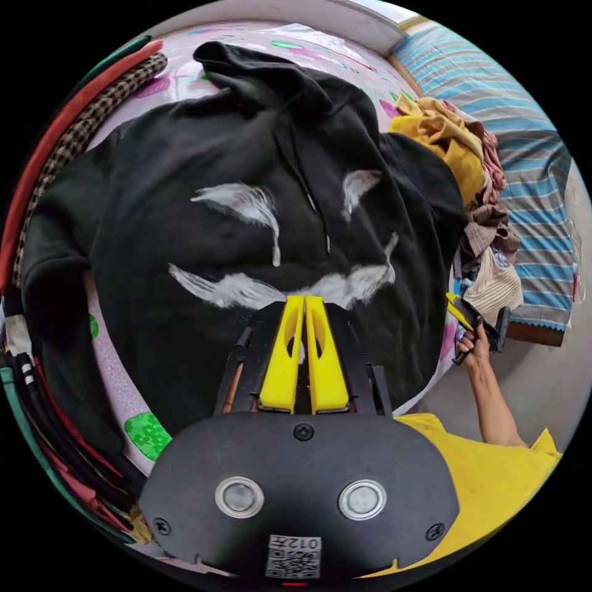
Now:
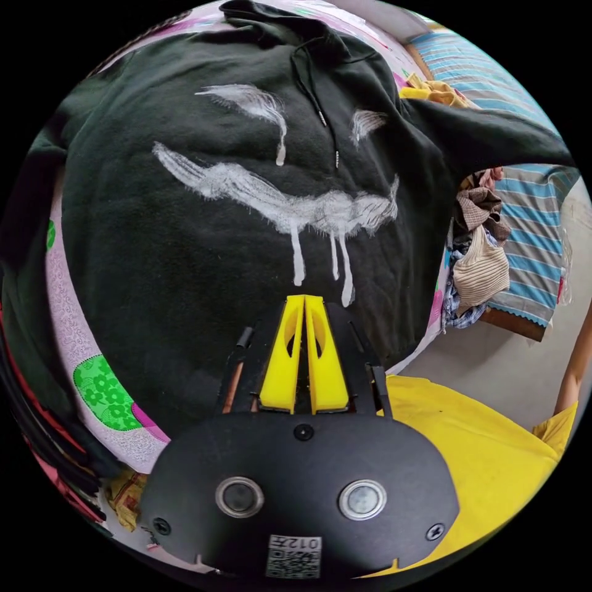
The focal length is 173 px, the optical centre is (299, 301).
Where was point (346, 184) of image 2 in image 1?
[340, 264]
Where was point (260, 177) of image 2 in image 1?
[261, 282]
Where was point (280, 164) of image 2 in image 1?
[277, 265]
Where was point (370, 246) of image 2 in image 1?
[367, 314]
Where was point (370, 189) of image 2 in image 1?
[364, 260]
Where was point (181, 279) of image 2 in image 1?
[212, 368]
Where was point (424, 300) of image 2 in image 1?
[432, 340]
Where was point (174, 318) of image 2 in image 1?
[209, 393]
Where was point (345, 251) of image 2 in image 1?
hidden
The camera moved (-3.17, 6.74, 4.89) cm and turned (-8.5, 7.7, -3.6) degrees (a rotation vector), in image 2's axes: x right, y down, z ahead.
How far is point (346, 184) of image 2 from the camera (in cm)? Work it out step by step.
In image 1: (340, 264)
Lens distortion: too large to triangulate
Depth ≈ 19.4 cm
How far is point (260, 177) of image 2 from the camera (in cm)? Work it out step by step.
In image 1: (261, 282)
Lens distortion: too large to triangulate
Depth ≈ 14.6 cm
